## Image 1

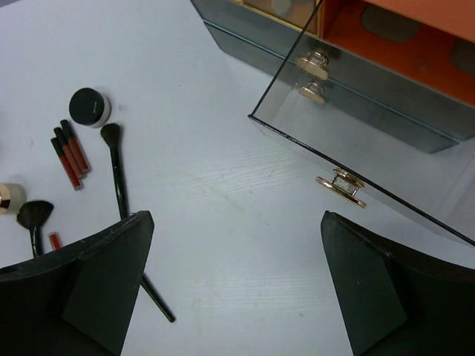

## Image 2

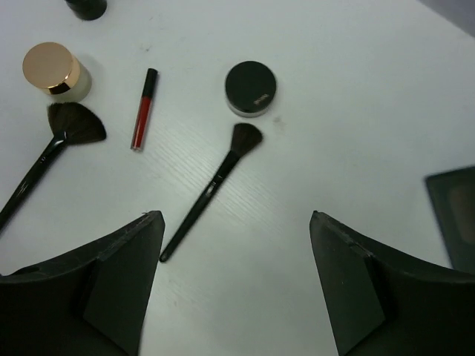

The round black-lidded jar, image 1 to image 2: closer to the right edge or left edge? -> Right edge
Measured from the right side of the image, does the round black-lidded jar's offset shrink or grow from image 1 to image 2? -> Shrink
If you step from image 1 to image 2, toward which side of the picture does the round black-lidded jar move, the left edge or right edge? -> Right edge
